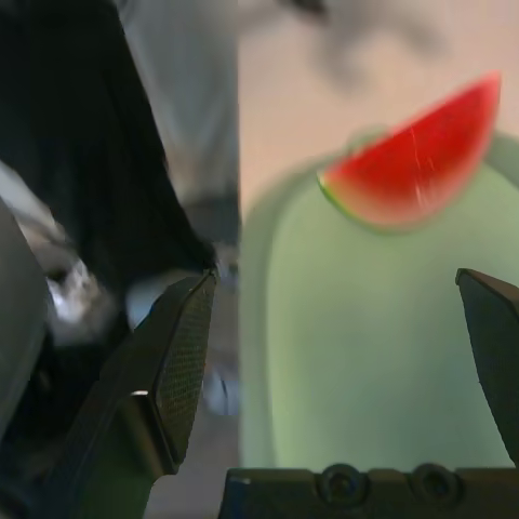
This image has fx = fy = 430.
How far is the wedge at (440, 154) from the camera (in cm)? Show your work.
True size: about 10.8 cm
Opposite edges: (346, 210), (495, 122)
Size in the image = sqrt((495 - 346)^2 + (210 - 122)^2) = 173 px
Distance = focal length * true size / size in the image = 430 * 10.8 / 173 = 26.8 cm
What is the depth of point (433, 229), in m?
0.272
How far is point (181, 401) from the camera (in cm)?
9.2
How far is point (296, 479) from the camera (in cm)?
6.4
